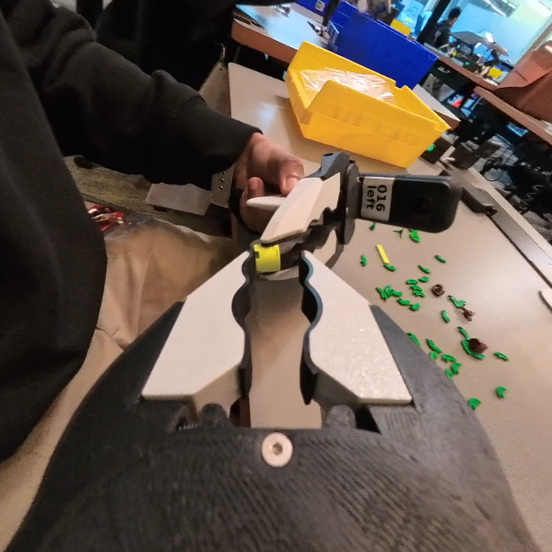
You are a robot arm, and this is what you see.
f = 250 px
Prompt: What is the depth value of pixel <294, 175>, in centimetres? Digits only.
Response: 19.7

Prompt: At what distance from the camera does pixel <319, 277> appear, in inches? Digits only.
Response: 4.3

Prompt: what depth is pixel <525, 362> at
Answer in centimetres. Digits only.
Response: 31.5

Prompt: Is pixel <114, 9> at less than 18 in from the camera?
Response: Nope

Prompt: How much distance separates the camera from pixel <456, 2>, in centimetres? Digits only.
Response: 462.1

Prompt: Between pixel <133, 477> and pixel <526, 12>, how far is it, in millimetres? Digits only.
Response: 7740

